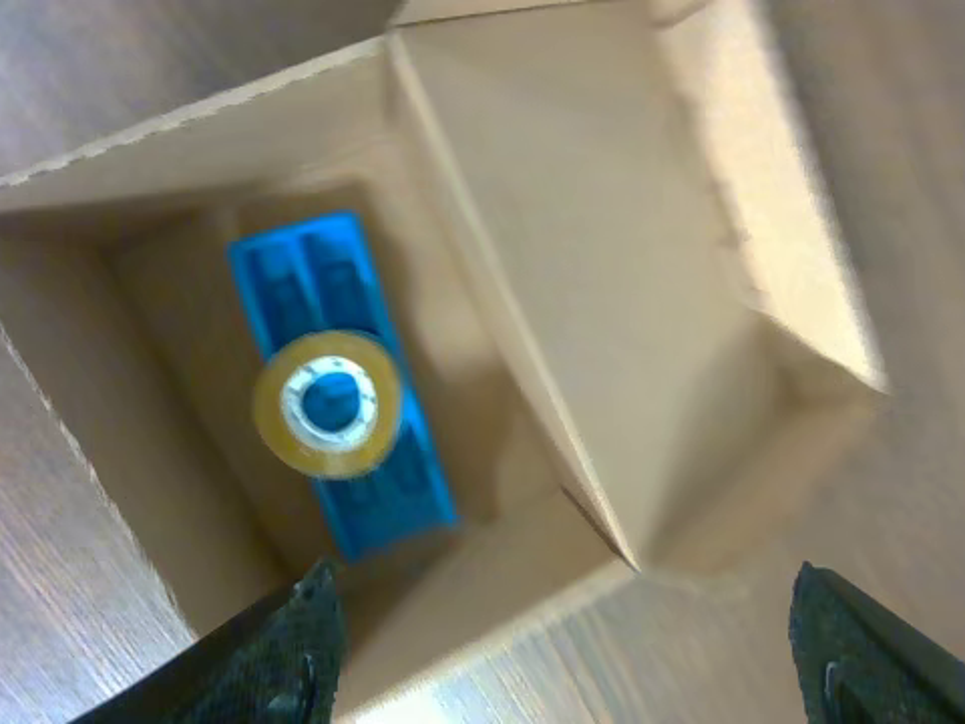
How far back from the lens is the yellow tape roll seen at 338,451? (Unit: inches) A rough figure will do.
The depth is 10 inches.
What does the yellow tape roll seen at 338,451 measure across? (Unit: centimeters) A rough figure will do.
Close to 6 centimeters.
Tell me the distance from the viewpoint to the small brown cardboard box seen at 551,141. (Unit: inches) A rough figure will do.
9 inches from the camera.
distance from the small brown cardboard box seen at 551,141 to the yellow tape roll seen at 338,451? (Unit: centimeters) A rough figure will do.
Looks like 15 centimeters.
